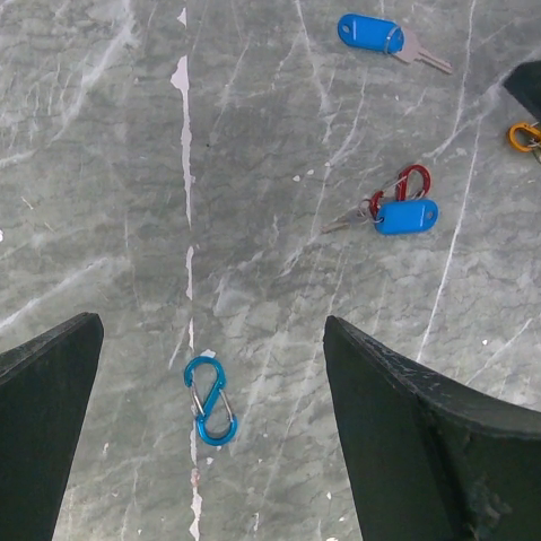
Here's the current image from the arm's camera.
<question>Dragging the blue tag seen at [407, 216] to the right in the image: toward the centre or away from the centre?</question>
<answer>away from the centre</answer>
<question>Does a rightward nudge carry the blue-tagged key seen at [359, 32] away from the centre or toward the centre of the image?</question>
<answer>away from the centre</answer>
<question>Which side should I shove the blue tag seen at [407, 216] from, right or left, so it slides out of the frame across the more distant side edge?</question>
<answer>right</answer>
